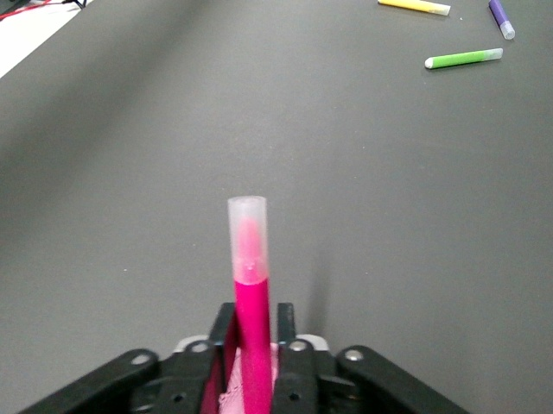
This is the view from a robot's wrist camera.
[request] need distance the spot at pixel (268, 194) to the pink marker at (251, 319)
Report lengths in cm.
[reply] 23.2 centimeters
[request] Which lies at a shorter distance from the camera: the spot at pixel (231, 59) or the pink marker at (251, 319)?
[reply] The pink marker at (251, 319)
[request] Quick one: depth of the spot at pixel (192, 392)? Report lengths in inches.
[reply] 3.5 inches
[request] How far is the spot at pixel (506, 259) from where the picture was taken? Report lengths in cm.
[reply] 32.5 centimeters
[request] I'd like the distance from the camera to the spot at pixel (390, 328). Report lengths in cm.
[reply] 28.4 centimeters
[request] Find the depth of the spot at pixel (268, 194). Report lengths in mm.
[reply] 363 millimeters
